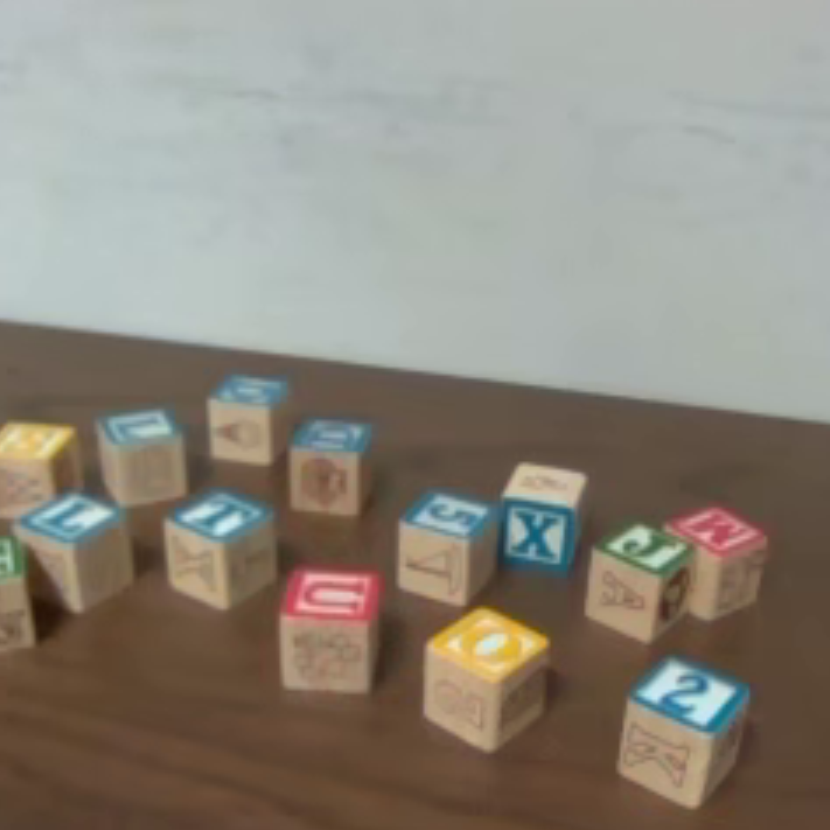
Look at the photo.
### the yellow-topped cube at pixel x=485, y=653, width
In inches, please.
1.5in

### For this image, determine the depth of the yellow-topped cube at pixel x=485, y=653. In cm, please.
36.3cm

